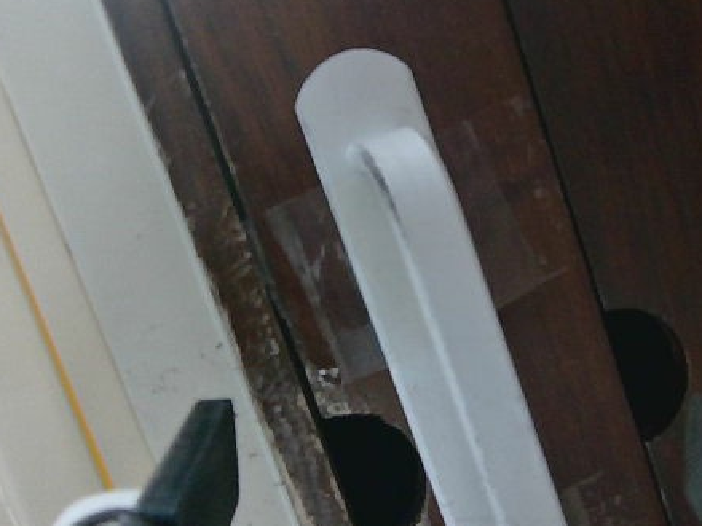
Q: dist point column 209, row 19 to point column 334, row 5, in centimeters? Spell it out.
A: three centimetres
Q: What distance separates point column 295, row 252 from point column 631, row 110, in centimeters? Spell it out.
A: ten centimetres
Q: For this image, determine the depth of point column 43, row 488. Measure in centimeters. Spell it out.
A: nineteen centimetres
